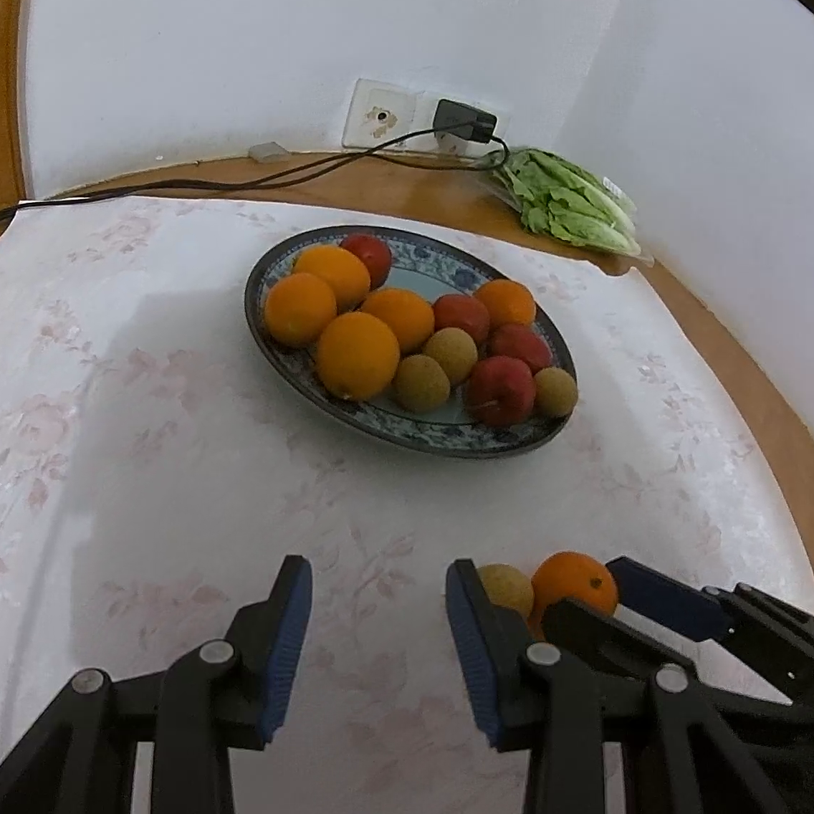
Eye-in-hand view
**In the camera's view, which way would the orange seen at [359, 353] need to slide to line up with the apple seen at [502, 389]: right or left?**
right

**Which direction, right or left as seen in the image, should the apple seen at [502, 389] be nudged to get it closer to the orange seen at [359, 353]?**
left

